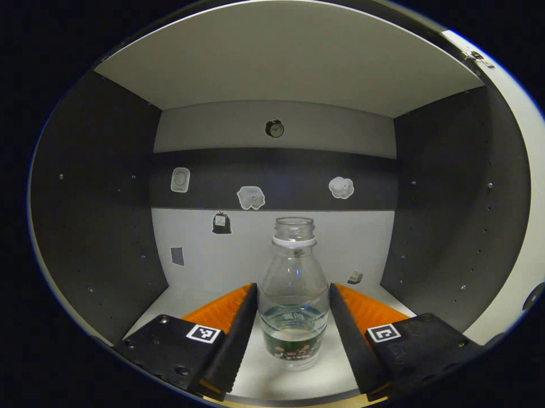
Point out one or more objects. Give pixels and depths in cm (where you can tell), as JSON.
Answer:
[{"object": "bottle", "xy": [293, 294], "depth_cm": 11.3}, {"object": "cabinet shelf", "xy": [294, 377]}]

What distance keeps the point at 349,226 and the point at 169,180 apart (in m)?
0.33

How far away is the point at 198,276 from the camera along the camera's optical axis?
31.3cm

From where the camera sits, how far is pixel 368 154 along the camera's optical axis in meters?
0.28

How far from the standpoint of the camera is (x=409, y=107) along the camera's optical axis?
213mm

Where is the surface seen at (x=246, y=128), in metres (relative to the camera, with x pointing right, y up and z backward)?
(-0.046, 0.143, -0.280)

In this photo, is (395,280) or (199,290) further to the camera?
(199,290)

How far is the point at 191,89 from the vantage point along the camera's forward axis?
8.66 inches

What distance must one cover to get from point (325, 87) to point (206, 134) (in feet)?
0.70

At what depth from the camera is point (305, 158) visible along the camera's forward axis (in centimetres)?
28.3

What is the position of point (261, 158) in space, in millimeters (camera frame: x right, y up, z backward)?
(-19, 82, -284)

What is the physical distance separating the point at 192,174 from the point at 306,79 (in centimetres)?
25.0

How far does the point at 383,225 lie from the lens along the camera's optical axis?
0.960 feet

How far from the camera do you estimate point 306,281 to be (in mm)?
116

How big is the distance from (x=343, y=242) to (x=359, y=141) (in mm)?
207

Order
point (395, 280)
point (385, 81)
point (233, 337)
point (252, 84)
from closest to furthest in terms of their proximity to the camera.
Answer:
point (233, 337)
point (385, 81)
point (252, 84)
point (395, 280)

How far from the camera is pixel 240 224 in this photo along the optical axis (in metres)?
0.29

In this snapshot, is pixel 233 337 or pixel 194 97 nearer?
pixel 233 337
